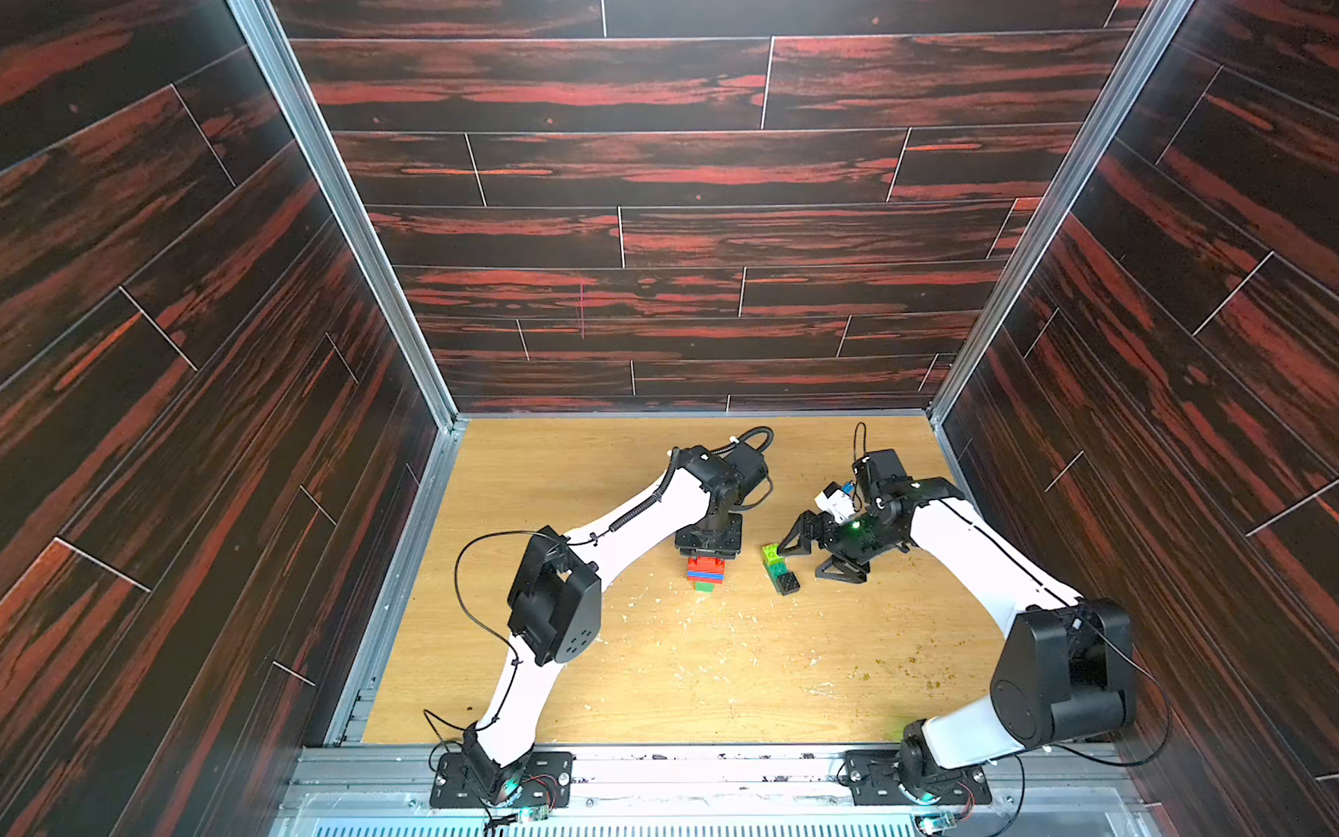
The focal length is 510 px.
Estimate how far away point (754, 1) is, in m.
1.044
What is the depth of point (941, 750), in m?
0.627
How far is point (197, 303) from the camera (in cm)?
60.3
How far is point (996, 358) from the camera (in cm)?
105.3
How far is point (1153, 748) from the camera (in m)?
0.715
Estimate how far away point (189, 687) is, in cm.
59.2
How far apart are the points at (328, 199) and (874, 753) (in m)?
1.228
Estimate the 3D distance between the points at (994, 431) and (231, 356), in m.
1.287
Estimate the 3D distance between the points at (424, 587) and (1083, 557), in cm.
113.3
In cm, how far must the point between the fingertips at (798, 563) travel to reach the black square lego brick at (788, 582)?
8.8
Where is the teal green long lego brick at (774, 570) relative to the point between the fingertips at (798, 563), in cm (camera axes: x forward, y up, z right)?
11.0, -3.4, -1.6
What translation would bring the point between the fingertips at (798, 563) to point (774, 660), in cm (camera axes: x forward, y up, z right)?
2.4, -17.0, -3.4
